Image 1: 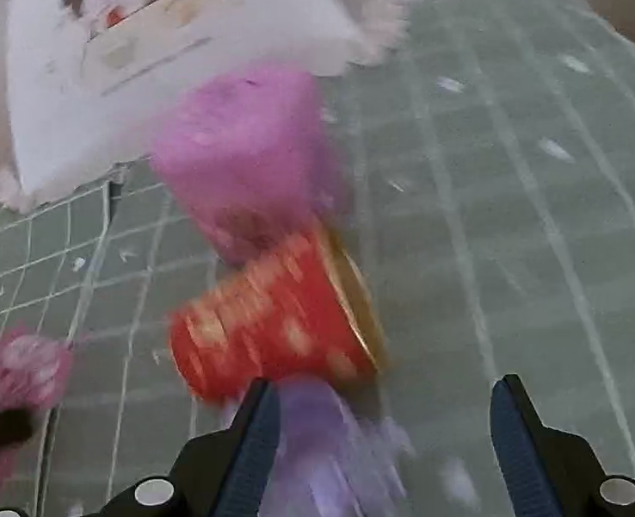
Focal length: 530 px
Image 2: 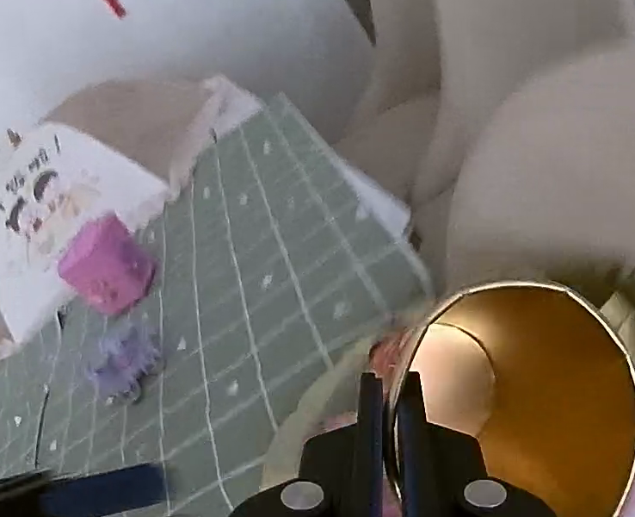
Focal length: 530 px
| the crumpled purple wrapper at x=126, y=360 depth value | 446 millimeters |
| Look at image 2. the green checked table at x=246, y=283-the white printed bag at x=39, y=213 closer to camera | the green checked table |
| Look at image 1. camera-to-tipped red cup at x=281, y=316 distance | 219 millimeters |
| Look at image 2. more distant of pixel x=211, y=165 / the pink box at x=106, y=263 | pixel x=211, y=165 |
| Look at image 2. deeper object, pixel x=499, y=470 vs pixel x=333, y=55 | pixel x=333, y=55 |
